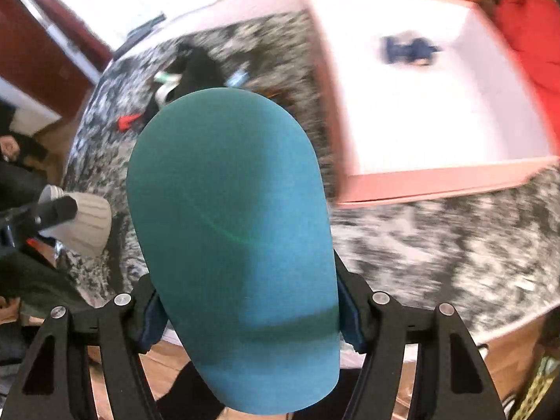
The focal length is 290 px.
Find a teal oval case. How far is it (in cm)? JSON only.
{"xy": [234, 237], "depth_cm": 6.7}
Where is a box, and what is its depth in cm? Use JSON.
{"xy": [434, 88], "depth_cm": 35.5}
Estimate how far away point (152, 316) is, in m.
0.069
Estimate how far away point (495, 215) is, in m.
0.286
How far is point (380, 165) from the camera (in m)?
0.350
